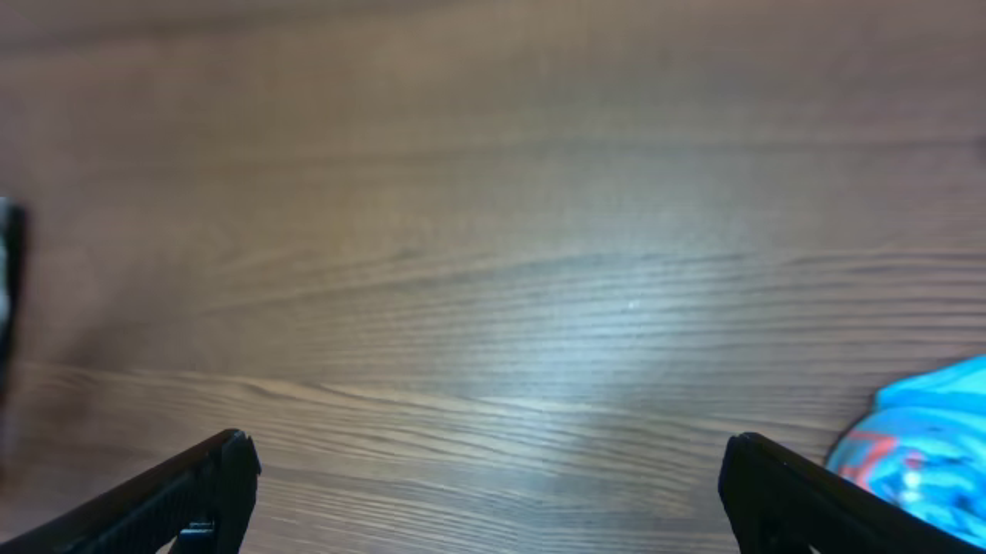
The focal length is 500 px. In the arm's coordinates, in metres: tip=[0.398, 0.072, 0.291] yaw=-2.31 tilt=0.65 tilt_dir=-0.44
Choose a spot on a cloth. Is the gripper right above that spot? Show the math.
Cloth: at (909, 454)
Where the gripper would land: (574, 391)
Gap right in the image ~ 0.195 m
Gap up in the image ~ -0.032 m
Image right, in the arm's axes = (cos(yaw), sin(yaw)) = (cos(-2.31), sin(-2.31)) = (-0.674, -0.739)
Image up, in the arm's axes = (-sin(yaw), cos(yaw)) = (0.739, -0.674)
Move = gap right * image right + gap up * image up = 0.195 * (-0.674, -0.739) + (-0.032) * (0.739, -0.674) = (-0.155, -0.123) m
Goal = tip + move = (0.398, 0.072) + (-0.155, -0.123) = (0.243, -0.051) m
Length of the move = sqrt((-0.155)**2 + (-0.123)**2) = 0.198 m
Lined up (within 0.02 m)? 0.198 >= 0.02, so no
